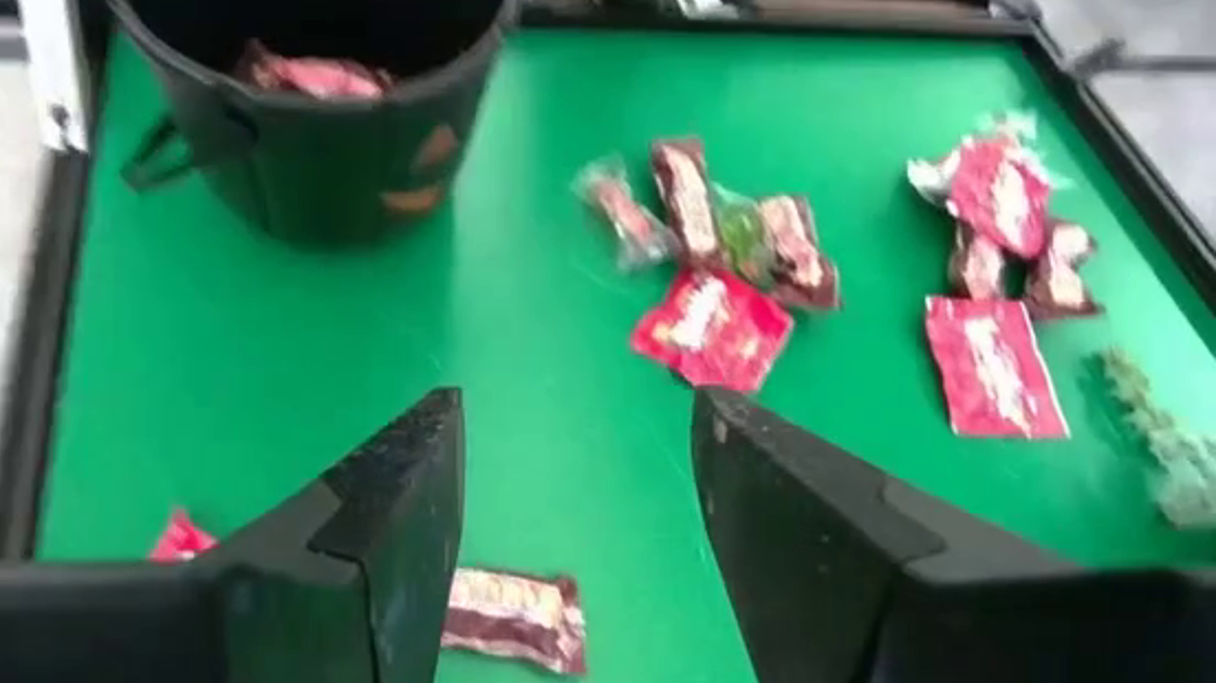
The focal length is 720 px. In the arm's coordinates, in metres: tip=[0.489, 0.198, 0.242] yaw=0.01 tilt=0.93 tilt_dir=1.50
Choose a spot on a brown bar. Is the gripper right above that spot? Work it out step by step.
Brown bar: at (512, 620)
Going straight down, the gripper lands at: (470, 641)
Error right in the picture ~ 0.017 m
Error up in the picture ~ 0.009 m
Picture right, in the arm's axes = (cos(yaw), sin(yaw)) = (cos(0.01), sin(0.01)) = (1.000, 0.010)
Picture up, in the arm's axes = (-sin(yaw), cos(yaw)) = (-0.010, 1.000)
Move = error right * picture right + error up * picture up = 0.017 * (1.000, 0.010) + 0.009 * (-0.010, 1.000) = (0.017, 0.009) m
New position = tip + move = (0.489, 0.198) + (0.017, 0.009) = (0.506, 0.207) m
Length of the move = sqrt(0.017**2 + 0.009**2) = 0.019 m
Lined up (within 0.02 m)? 0.019 < 0.02, so yes
